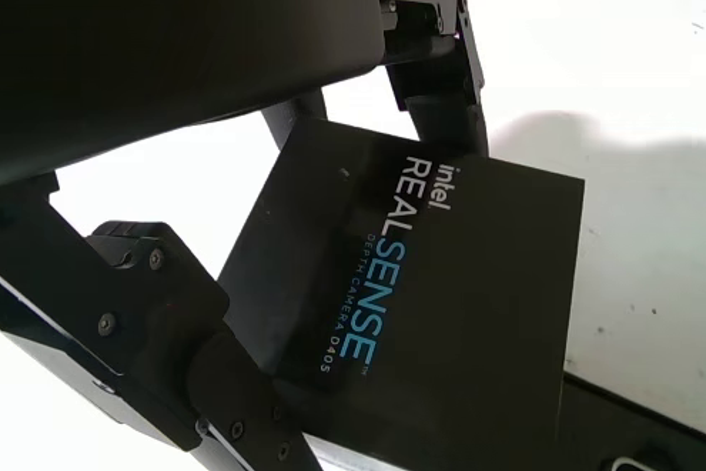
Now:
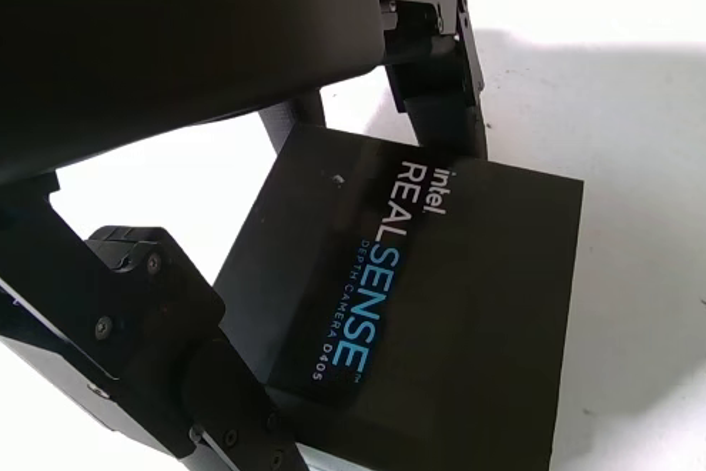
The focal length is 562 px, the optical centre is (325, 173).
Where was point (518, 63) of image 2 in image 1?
[666, 251]
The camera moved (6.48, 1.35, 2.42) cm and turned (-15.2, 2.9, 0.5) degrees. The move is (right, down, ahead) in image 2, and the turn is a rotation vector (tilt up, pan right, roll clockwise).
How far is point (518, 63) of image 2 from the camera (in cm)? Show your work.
In image 1: (666, 251)
Lens distortion: small
Corrected for the turn = (666, 251) rotated by (15.2, -2.9, -0.5) degrees = (628, 98)
Parallax in x = 628 - 518 = 110 px
Pixels from centre = 628 - 325 = 303 px
Depth = (focal length · move right - pixels from centre · move ahead) / parallax = (562 · 6.48 - 303 · 2.42) / 110 = (3641.76 - 733.26) / 110 = 2908.5 / 110 = 26.4 cm
